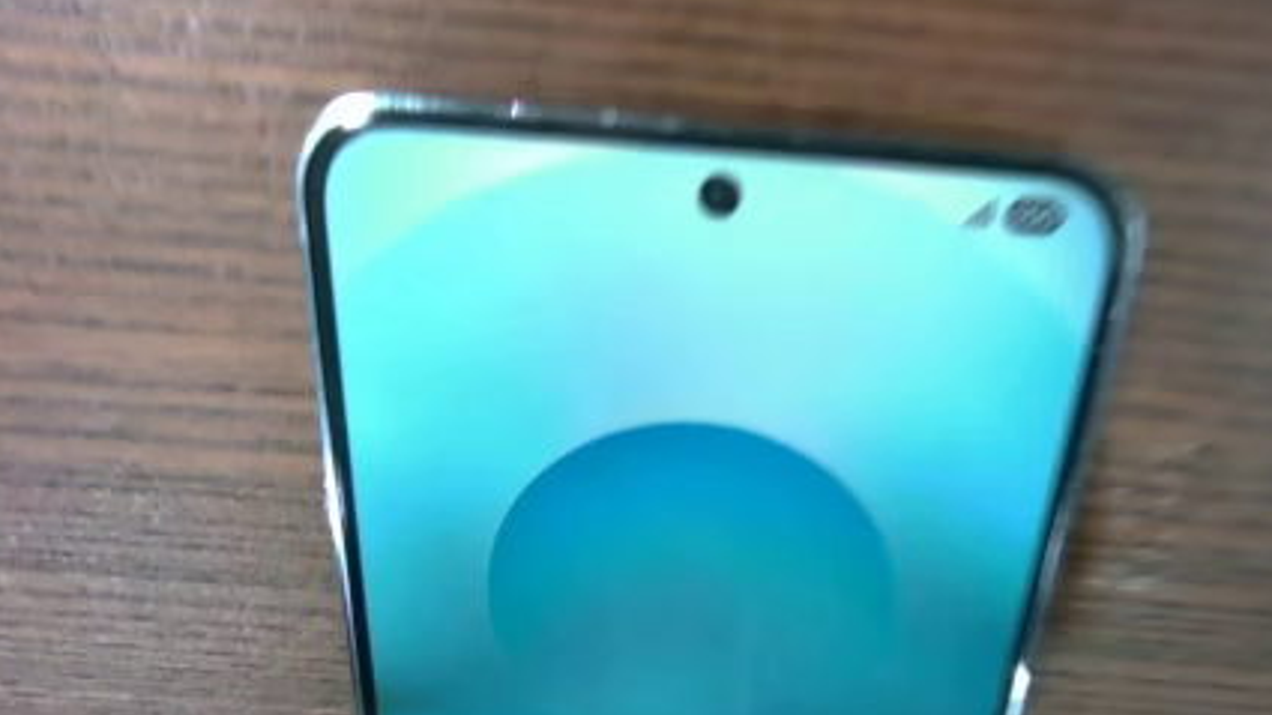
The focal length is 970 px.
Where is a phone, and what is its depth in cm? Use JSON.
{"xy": [716, 351], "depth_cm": 8.8}
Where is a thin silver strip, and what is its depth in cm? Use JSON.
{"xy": [357, 109], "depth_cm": 8.5}
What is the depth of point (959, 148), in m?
0.087
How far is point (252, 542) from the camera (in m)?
0.104
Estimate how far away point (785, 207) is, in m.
0.082
